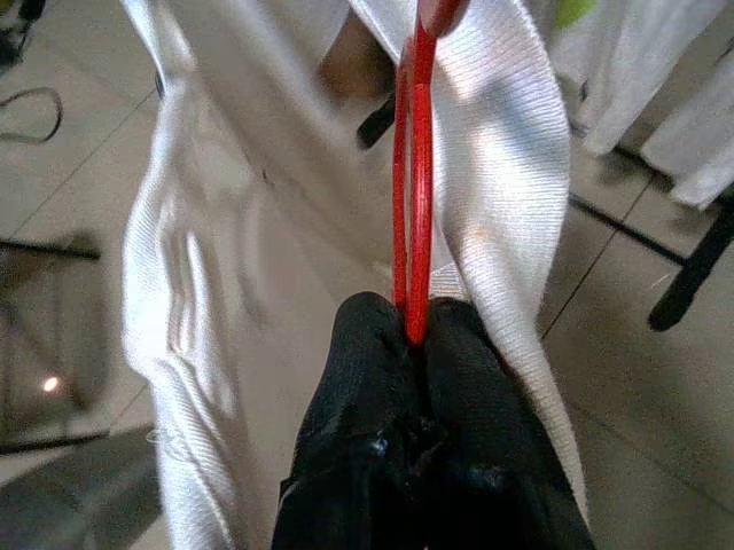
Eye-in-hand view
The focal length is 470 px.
From the camera's point of view, is the spot at pixel column 672, row 31 or the spot at pixel column 601, row 111 farther away?
the spot at pixel column 601, row 111
Taking depth into account, what's the distance between the spot at pixel column 672, row 31 and the spot at pixel column 395, row 376?
60.4cm
Give me the depth of the spot at pixel column 499, row 266.
9.2cm
how far between the spot at pixel column 499, row 266 and the spot at pixel column 506, row 103
3.3cm
If you measured from the camera, would the spot at pixel column 713, row 167 or the spot at pixel column 365, row 352 be closer?
the spot at pixel column 365, row 352
closer to camera: the spot at pixel column 395, row 376 or the spot at pixel column 506, row 103?
the spot at pixel column 395, row 376
How far apart, point to point, are the spot at pixel column 713, row 167 and the spot at pixel column 601, row 111?
17.5cm
